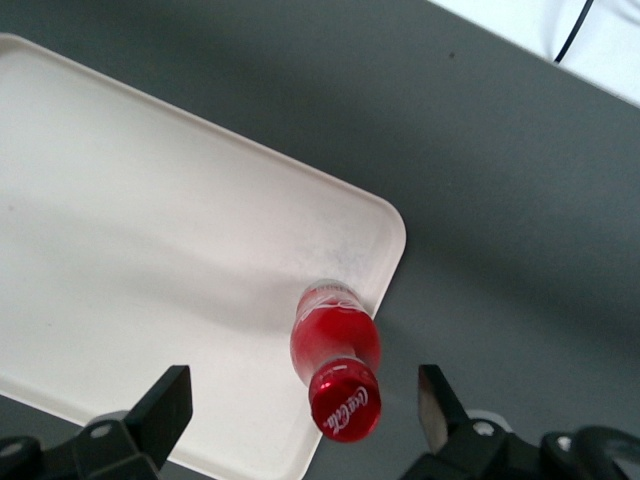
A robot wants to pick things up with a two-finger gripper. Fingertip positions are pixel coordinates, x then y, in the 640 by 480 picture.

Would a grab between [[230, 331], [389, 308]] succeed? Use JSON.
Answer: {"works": false, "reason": "slips"}

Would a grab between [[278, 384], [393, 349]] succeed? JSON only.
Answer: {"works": true}

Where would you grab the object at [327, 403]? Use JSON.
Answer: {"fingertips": [[286, 391], [391, 361]]}

